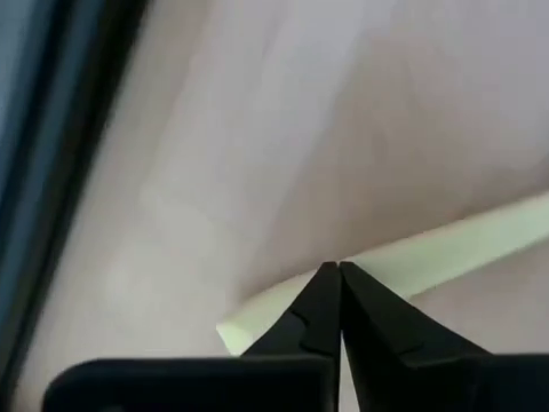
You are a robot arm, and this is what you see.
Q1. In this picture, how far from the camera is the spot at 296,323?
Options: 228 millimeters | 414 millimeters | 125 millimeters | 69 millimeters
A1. 69 millimeters

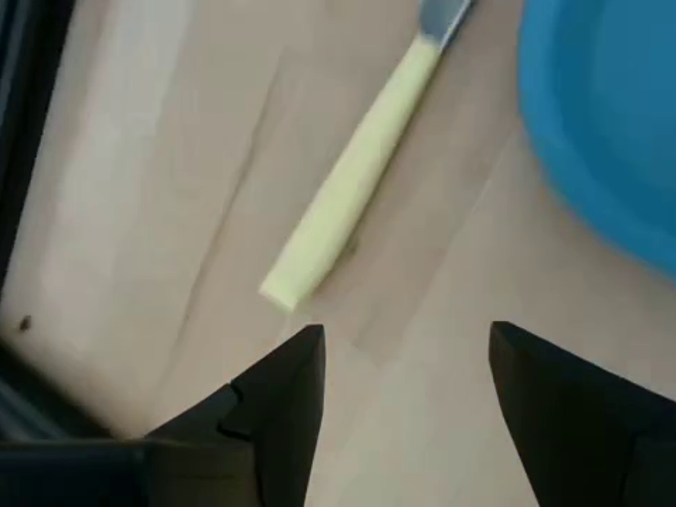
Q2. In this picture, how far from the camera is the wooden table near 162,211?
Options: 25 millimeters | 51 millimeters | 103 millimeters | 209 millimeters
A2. 209 millimeters

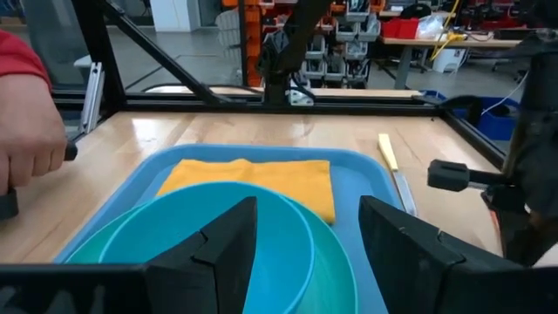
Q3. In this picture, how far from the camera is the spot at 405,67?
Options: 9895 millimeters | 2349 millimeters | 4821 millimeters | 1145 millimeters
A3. 2349 millimeters

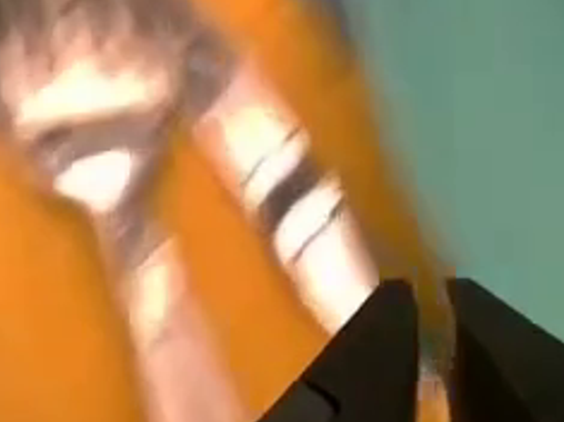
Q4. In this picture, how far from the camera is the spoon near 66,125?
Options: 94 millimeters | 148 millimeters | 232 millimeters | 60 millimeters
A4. 148 millimeters

